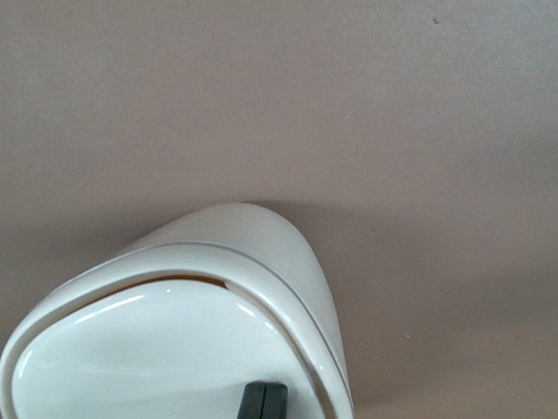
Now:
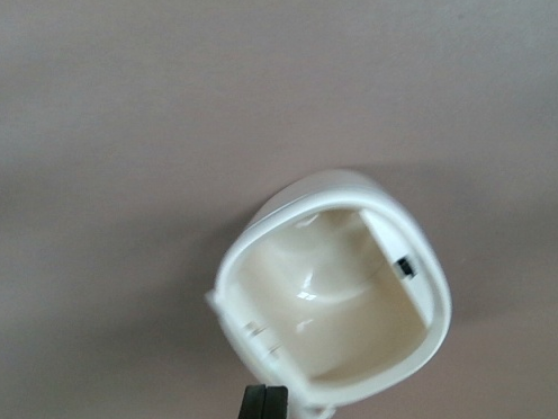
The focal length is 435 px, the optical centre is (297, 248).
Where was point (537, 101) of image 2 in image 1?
[522, 147]
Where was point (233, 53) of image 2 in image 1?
[126, 25]
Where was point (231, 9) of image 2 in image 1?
out of view
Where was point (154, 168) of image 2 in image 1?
[10, 165]
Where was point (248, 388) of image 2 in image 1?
on the gripper
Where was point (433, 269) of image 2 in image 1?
[331, 390]
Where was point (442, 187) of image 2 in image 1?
[389, 242]
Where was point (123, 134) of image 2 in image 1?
out of view
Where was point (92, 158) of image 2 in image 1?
out of view
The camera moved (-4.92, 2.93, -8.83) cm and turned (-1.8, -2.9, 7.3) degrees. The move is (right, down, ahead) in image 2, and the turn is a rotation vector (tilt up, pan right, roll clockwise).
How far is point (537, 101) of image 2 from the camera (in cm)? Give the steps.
Match in image 1: (522, 147)
Lens distortion: small
Without the rotation = (522, 147) rotated by (1.8, 2.9, -7.3) degrees = (537, 99)
Parallax in y = 99 - 101 = -2 px, too small to triangulate
Depth: about 32.9 cm
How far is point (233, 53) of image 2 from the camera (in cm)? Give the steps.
Match in image 1: (126, 25)
Lens distortion: small
Without the rotation = (126, 25) rotated by (1.8, 2.9, -7.3) degrees = (121, 34)
Parallax in x = 121 - 233 = -112 px
Pixels from centre = 121 - 297 = -176 px
Depth = (focal length * move right - pixels from centre * move ahead) / parallax = (435 * (-4.92) - (-176) * (-8.83)) / (-112) = (-2140.2 - 1554.08) / (-112) = -3694.28 / (-112) = 33.0 cm
